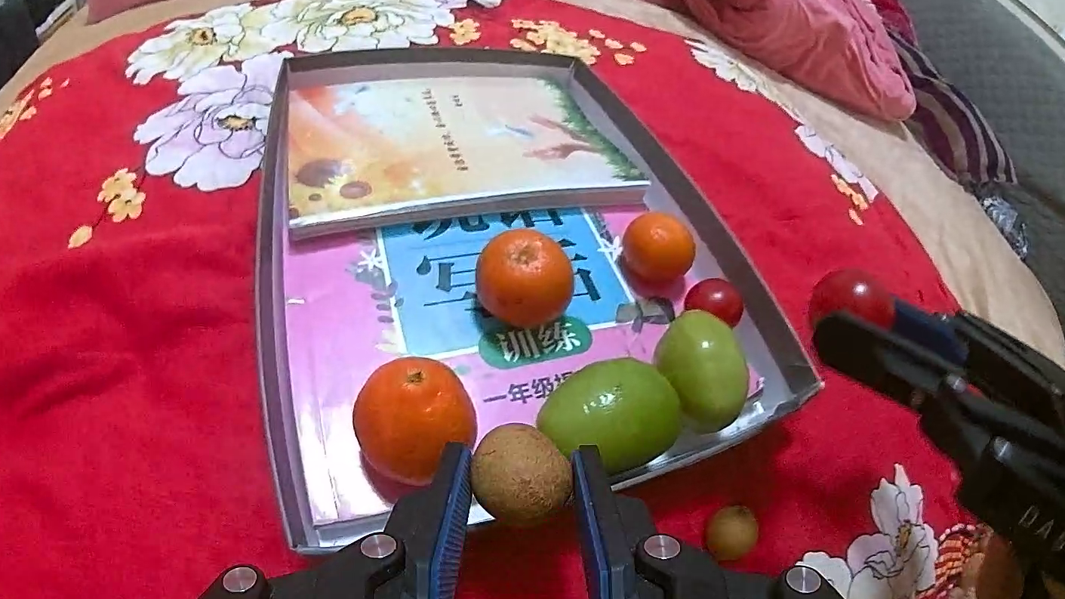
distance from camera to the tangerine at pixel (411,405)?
13.3 centimetres

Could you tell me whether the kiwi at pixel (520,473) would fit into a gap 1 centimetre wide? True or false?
False

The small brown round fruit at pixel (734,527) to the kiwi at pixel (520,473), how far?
11.3 centimetres

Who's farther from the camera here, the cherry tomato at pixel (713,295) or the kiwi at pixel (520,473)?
The cherry tomato

